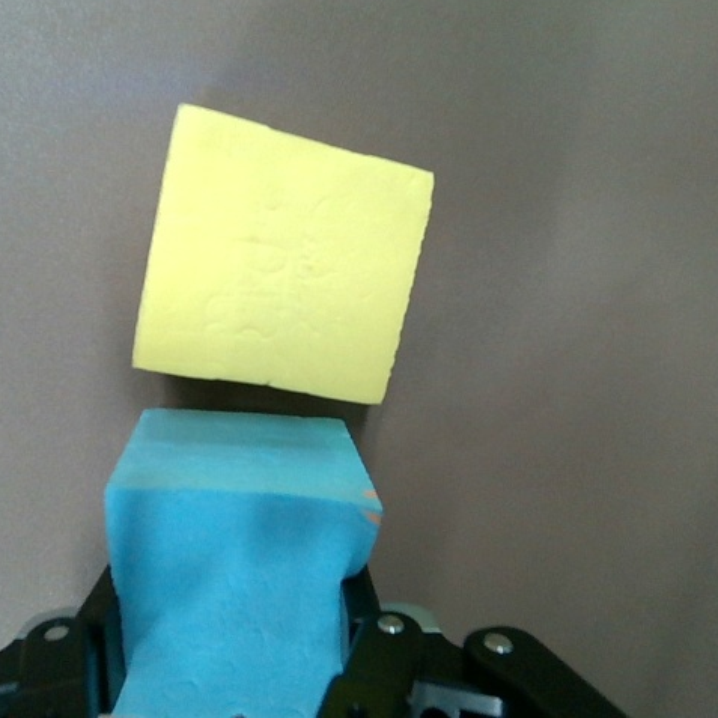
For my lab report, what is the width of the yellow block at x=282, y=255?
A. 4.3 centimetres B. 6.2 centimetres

B

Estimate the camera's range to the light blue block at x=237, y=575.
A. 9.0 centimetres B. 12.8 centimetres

B

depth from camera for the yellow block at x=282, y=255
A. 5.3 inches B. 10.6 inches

A

